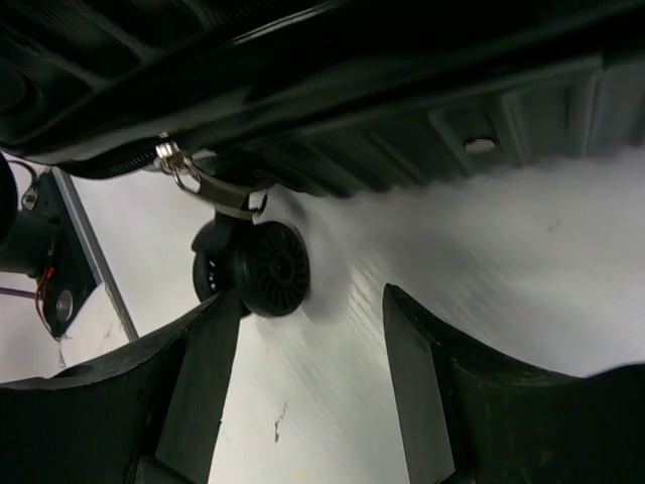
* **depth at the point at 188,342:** 9.5cm
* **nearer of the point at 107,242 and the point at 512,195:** The point at 512,195
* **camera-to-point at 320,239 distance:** 23.4cm
